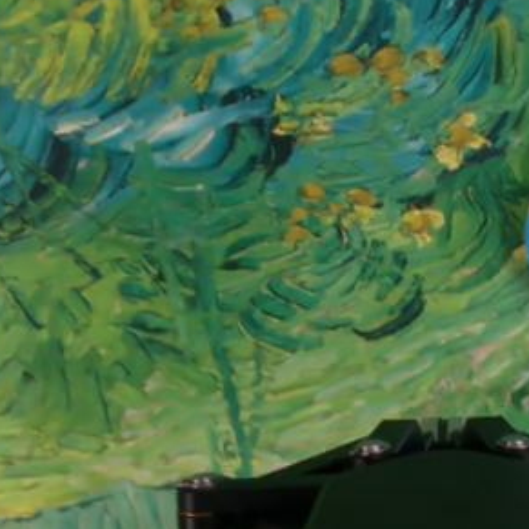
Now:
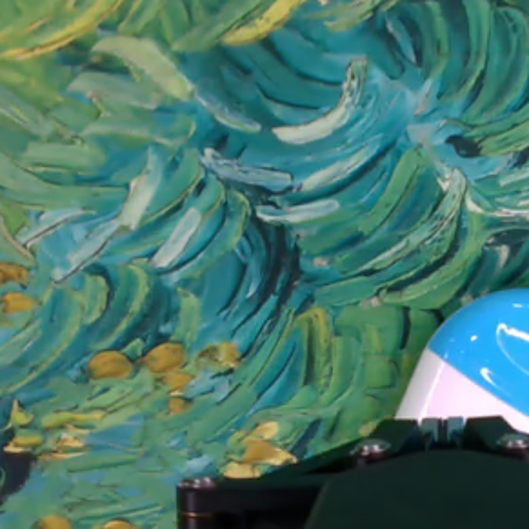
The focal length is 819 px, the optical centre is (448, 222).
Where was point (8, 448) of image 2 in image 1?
[275, 130]
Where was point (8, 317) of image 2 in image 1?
[267, 26]
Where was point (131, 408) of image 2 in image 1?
[364, 100]
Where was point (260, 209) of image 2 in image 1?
out of view
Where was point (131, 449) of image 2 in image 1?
[365, 133]
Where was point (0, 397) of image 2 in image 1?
[266, 90]
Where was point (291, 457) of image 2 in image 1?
[488, 141]
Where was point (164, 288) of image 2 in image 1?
[383, 1]
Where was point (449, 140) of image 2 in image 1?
out of view
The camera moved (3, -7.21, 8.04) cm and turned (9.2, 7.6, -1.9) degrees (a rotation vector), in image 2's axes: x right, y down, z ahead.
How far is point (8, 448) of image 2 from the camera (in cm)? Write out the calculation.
Same point in image 1: (275, 130)
Lens distortion: small
Without the rotation = (275, 130) rotated by (-9.2, -7.6, 1.9) degrees = (160, 253)
Disparity in y = 253 − 448 = -195 px
Pixels from centre = 253 − 222 = 31 px
Depth = (focal length × move down − pixels from centre × move ahead) ÷ disparity = (819 × (-7.21) − 31 × 8.04) ÷ (-195) = (-5904.99 − 249.24) ÷ (-195) = -6154.23 ÷ (-195) = 31.6 cm
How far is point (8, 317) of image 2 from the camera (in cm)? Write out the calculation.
Same point in image 1: (267, 26)
Lens distortion: small
Without the rotation = (267, 26) rotated by (-9.2, -7.6, 1.9) degrees = (160, 149)
Disparity in y = 149 − 317 = -168 px
Pixels from centre = 149 − 222 = -73 px
Depth = (focal length × move down − pixels from centre × move ahead) ÷ disparity = (819 × (-7.21) − (-73) × 8.04) ÷ (-168) = (-5904.99 − (-586.92)) ÷ (-168) = -5318.07 ÷ (-168) = 31.7 cm
